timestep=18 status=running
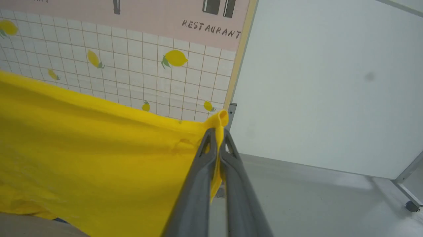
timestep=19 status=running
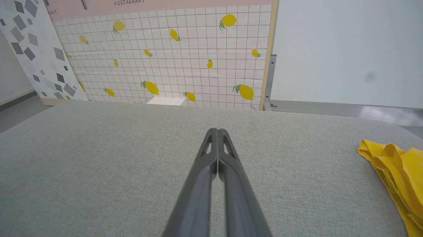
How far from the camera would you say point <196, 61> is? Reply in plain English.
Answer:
The depth of point <196, 61> is 88.2 centimetres.
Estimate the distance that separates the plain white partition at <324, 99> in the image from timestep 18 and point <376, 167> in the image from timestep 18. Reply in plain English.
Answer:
The distance from the plain white partition at <324, 99> in the image from timestep 18 to point <376, 167> in the image from timestep 18 is 59.1 centimetres.
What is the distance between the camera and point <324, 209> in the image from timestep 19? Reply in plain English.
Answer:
Looking through the camera, point <324, 209> in the image from timestep 19 is about 20.2 centimetres away.
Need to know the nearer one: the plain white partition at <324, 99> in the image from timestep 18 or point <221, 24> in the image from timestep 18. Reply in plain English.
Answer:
Checking the plain white partition at <324, 99> in the image from timestep 18 against point <221, 24> in the image from timestep 18, the one with less depth is point <221, 24> in the image from timestep 18.
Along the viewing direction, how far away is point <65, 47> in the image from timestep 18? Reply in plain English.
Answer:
The distance from the camera to point <65, 47> in the image from timestep 18 is 52.6 centimetres.
